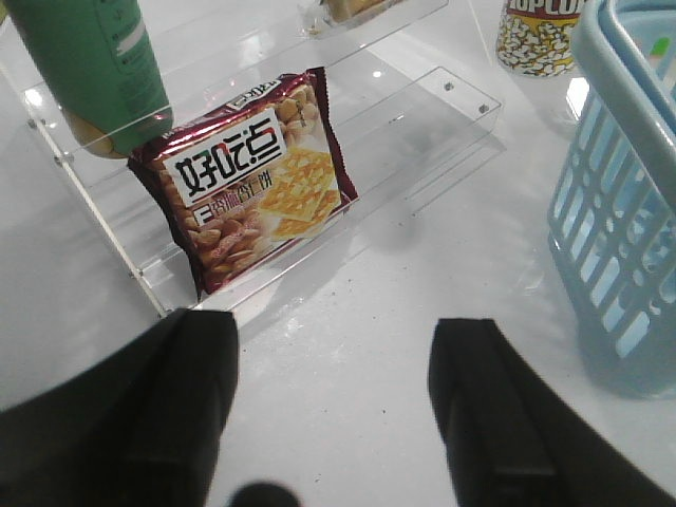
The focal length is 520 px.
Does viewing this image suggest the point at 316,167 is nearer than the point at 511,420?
No

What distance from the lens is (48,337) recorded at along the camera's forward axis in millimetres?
372

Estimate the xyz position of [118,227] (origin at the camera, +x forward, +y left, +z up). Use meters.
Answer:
(0.432, 0.183, 0.002)

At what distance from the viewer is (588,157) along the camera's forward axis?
0.333 meters

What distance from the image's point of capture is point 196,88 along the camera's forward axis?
0.548 meters

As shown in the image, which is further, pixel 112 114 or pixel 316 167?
pixel 316 167

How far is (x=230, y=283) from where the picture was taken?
372mm

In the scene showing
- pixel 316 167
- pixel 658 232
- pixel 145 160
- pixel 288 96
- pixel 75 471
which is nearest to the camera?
pixel 75 471

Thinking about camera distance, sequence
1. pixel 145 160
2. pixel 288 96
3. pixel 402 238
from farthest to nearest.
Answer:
pixel 402 238
pixel 288 96
pixel 145 160

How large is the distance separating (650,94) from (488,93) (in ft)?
0.979

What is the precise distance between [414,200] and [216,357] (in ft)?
1.204

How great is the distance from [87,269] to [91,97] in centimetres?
16.0

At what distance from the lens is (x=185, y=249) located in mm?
347

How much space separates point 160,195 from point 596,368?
310 mm

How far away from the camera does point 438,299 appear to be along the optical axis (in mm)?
389

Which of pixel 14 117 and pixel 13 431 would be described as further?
pixel 14 117

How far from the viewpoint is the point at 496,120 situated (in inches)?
20.06

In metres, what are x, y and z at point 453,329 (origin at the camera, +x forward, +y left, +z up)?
(0.107, -0.024, -0.020)

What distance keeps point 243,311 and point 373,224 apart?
128mm

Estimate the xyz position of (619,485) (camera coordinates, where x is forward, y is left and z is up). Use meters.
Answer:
(0.068, -0.037, -0.033)

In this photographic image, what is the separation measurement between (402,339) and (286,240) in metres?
0.112

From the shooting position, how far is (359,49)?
0.552 metres

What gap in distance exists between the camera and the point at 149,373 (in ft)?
0.288
